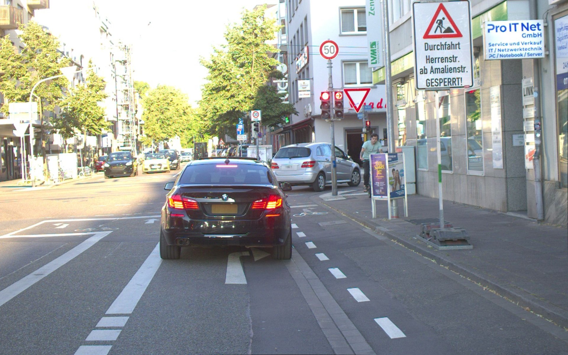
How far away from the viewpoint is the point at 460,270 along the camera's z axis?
38.7ft

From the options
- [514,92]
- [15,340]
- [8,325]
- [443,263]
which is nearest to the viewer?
[15,340]

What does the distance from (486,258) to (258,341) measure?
5.16 meters

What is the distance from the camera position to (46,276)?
42.0 feet

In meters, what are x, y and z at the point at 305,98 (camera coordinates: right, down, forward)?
(1.68, -5.42, 73.80)

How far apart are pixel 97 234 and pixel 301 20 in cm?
5775

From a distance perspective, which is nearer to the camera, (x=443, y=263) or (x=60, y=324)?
(x=60, y=324)

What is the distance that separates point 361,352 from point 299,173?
25.2 meters

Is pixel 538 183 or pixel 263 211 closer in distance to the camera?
pixel 263 211

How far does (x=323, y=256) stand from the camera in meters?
15.0

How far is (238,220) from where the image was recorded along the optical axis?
13609mm

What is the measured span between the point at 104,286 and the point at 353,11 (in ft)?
162

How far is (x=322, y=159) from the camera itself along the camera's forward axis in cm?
3309

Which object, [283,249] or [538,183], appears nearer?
[283,249]

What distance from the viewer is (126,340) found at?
8.41 m

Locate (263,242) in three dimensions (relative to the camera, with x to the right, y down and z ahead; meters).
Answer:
(-0.25, 0.91, 13.57)

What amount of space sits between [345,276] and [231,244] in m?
1.80

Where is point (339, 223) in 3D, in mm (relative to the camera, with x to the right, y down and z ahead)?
(1171, 1009, 20778)

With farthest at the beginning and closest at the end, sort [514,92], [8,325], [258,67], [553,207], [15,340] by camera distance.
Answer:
[258,67] > [514,92] > [553,207] > [8,325] > [15,340]

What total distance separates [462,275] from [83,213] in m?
16.0

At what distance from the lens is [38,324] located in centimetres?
924

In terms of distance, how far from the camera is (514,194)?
61.9ft

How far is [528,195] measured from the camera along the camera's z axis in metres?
18.9
